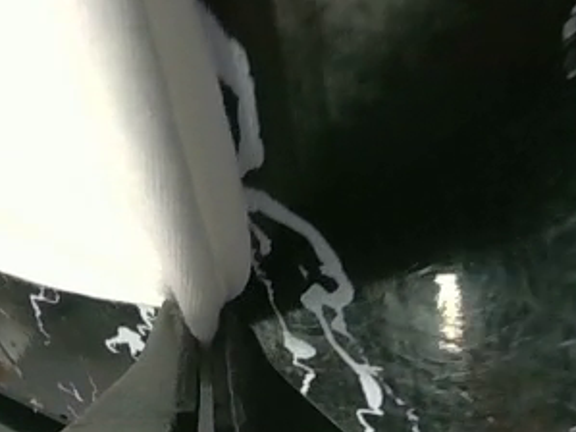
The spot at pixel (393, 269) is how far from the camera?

~11.7 centimetres

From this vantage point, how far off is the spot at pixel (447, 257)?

~10.9 centimetres

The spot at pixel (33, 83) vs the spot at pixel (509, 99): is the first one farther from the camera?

yes

